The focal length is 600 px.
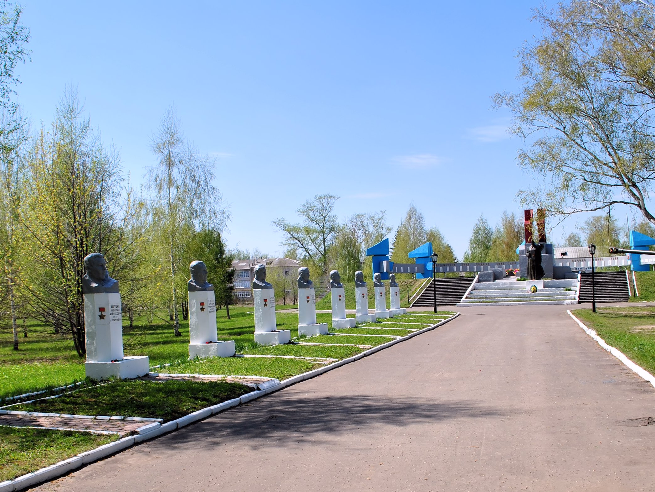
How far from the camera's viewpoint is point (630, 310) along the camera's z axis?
29.0 metres

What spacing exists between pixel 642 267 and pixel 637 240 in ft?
12.6

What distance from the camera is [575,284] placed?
46.1 m

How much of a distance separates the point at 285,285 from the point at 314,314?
2013 inches

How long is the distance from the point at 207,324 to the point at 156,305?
1258 cm

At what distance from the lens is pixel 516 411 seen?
25.8 ft

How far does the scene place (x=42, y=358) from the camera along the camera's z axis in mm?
18986

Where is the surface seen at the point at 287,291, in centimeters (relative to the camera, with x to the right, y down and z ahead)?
(-534, 603, 7910)

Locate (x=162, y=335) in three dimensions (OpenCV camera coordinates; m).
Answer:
(-8.06, 4.39, 28.99)

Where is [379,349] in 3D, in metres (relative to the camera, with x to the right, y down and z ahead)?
(1.38, 2.77, 16.16)

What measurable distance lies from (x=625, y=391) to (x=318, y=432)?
16.9 feet

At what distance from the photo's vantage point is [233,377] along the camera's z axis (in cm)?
1072

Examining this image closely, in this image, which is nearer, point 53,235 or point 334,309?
point 53,235

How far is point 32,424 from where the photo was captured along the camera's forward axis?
712 cm

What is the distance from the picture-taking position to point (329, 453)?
6.02 metres

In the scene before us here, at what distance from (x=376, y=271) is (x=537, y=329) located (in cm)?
2479

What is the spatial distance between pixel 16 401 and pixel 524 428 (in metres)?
7.16

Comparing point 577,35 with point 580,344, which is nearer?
point 580,344

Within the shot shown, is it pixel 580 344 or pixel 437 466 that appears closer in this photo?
pixel 437 466

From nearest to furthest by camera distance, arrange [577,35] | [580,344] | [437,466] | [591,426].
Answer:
[437,466] → [591,426] → [580,344] → [577,35]

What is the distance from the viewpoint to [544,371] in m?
11.6

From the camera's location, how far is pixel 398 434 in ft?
22.1

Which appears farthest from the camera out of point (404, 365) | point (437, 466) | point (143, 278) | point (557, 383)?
point (143, 278)
